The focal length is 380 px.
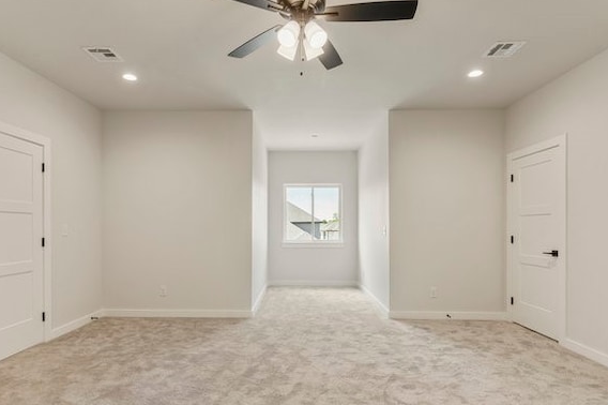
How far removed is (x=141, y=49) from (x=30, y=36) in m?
0.85

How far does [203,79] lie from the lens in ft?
13.0

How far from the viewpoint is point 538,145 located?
428 cm

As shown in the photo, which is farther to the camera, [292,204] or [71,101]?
[292,204]

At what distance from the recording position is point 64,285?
4.24 m

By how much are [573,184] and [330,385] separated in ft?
10.00

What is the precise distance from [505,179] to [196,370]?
432cm

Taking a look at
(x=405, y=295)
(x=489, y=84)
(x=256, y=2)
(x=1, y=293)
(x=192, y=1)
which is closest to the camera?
(x=256, y=2)

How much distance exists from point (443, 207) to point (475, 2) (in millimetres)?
2852

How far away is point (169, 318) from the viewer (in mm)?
4876

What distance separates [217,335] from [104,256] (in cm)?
209

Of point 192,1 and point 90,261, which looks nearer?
point 192,1

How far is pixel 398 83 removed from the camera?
4058 mm

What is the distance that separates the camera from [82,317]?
14.9 ft

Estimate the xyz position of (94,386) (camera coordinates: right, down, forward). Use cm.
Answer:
(-159, 139, 282)

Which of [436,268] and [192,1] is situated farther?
[436,268]

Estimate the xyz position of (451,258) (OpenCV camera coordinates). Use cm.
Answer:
(193, 74, 495)

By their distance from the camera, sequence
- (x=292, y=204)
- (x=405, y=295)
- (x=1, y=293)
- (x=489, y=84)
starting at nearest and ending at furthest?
(x=1, y=293), (x=489, y=84), (x=405, y=295), (x=292, y=204)

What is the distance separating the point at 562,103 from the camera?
3.93 m

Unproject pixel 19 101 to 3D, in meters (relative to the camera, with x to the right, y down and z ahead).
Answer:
(-2.75, -0.98, 3.61)

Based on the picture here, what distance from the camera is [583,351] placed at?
11.6 ft

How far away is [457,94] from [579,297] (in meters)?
2.47

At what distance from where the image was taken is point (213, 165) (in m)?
5.03
